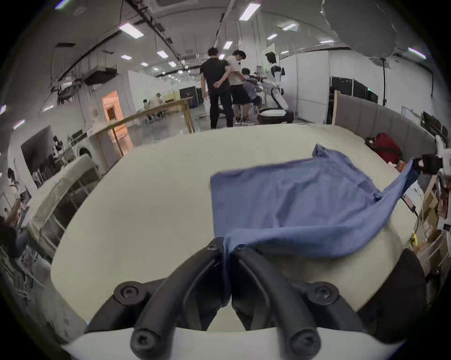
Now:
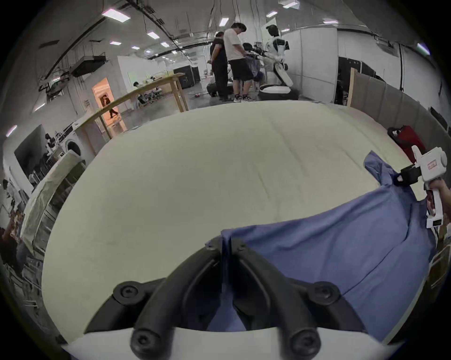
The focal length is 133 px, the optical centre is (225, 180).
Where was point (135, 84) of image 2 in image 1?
[144, 100]
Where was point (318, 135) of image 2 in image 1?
[293, 149]
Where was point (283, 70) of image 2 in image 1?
[279, 95]
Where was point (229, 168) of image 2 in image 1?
[231, 169]
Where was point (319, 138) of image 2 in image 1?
[292, 152]
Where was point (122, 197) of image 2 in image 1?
[158, 185]
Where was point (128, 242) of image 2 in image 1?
[168, 207]
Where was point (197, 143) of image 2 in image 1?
[210, 156]
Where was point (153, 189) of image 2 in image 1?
[183, 180]
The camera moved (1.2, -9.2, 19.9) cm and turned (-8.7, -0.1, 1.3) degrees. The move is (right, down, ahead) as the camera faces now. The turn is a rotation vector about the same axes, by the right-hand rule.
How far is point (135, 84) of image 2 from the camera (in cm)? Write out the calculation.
Match in image 1: (144, 100)
Lens distortion: too large to triangulate
Depth by eye ~ 430.4 cm
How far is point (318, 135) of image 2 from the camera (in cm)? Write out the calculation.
Match in image 1: (293, 149)
Lens distortion: too large to triangulate
Depth by eye ~ 37.5 cm
